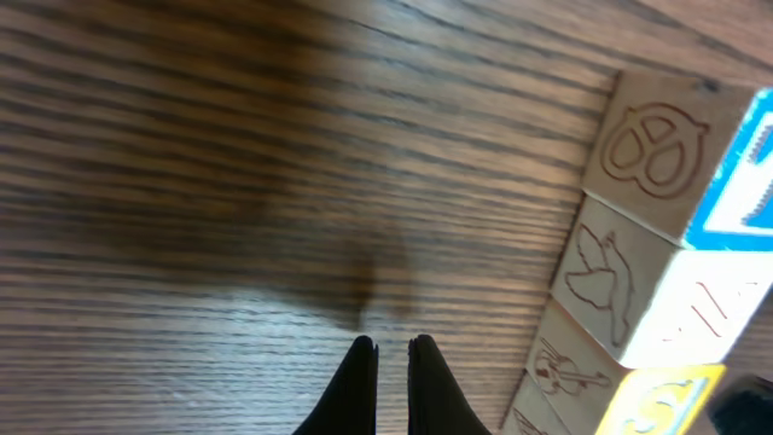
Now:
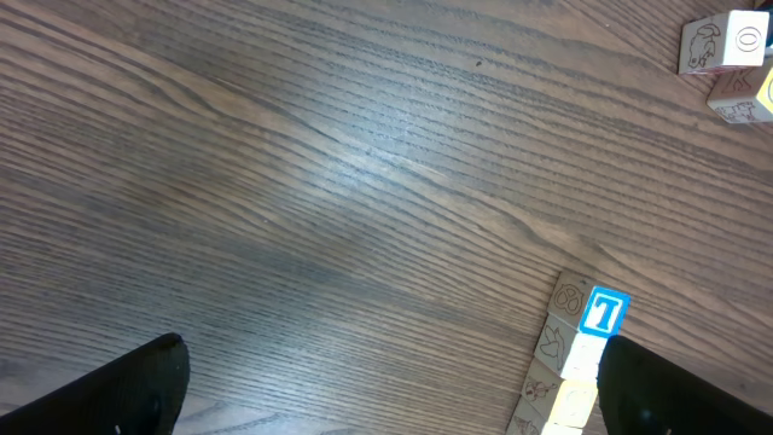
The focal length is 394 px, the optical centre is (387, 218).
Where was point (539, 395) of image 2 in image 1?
[564, 388]
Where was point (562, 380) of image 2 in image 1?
[624, 369]
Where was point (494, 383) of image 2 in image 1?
[462, 361]
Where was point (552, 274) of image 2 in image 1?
[596, 85]
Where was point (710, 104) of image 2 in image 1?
out of view
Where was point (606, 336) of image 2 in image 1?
[772, 247]
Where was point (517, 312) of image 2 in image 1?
[500, 204]
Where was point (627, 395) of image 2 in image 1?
on the gripper
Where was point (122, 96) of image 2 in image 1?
out of view
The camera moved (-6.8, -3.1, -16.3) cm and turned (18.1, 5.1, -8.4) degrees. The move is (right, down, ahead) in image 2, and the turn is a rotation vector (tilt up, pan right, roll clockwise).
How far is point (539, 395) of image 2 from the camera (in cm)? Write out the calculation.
Same point in image 1: (564, 388)
Lens distortion: small
With the camera's turn undone = (564, 388) rotated by (-18.1, -5.1, 8.4) degrees = (517, 584)
Disparity in y = 584 - 395 = 189 px
Pixels from centre = 584 - 218 = 366 px
Depth = (focal length · move down - pixels from centre · move ahead) / disparity = (394 · (-3.1) - 366 · (-16.3)) / 189 = (-1221.4 - (-5965.8)) / 189 = 4744.4 / 189 = 25.1 cm
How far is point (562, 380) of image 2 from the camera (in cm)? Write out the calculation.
Same point in image 1: (624, 369)
Lens distortion: small
With the camera's turn undone = (624, 369) rotated by (-18.1, -5.1, 8.4) degrees = (584, 563)
Disparity in y = 563 - 380 = 183 px
Pixels from centre = 563 - 218 = 345 px
Depth = (focal length · move down - pixels from centre · move ahead) / disparity = (394 · (-3.1) - 345 · (-16.3)) / 183 = (-1221.4 - (-5623.5)) / 183 = 4402.1 / 183 = 24.1 cm
